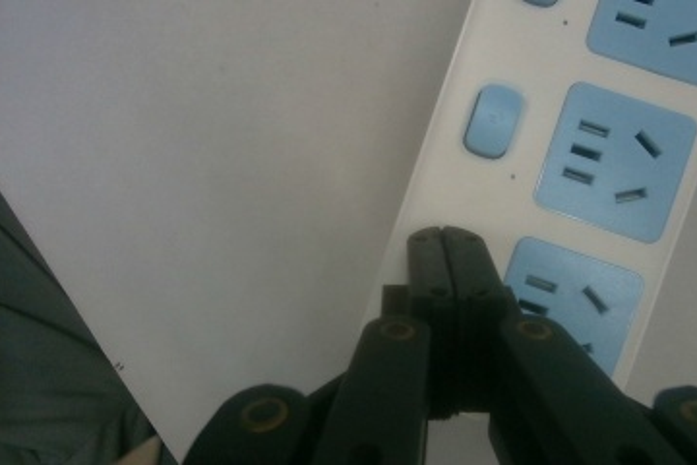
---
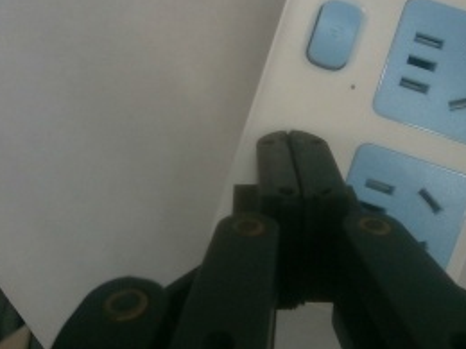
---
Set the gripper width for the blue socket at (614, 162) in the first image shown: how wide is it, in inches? 1.3 inches, roughly.
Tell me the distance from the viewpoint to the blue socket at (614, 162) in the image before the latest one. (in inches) Maybe 4.2 inches.
